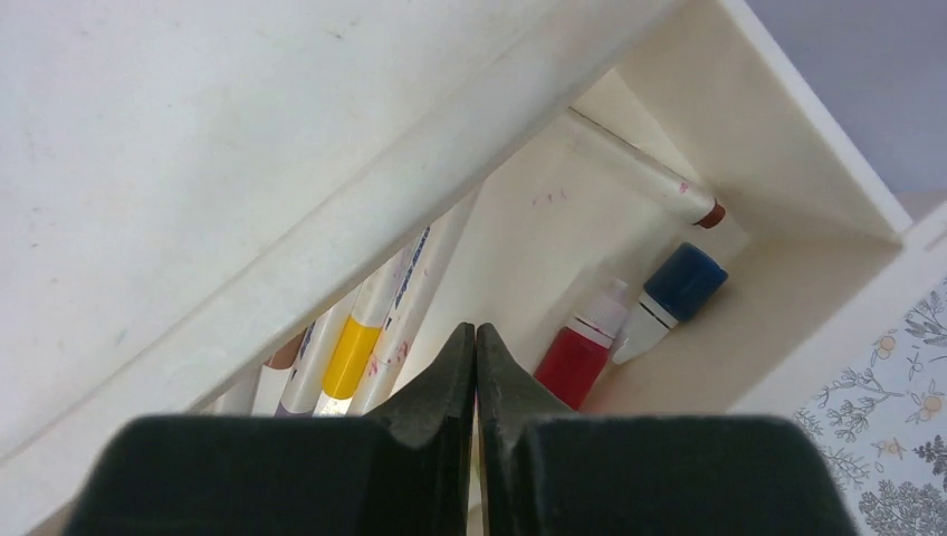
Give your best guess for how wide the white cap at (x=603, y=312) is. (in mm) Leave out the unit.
14
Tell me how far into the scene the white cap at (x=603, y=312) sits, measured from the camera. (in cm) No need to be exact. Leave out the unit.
18
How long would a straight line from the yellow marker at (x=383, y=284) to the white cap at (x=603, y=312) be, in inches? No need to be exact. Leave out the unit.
3
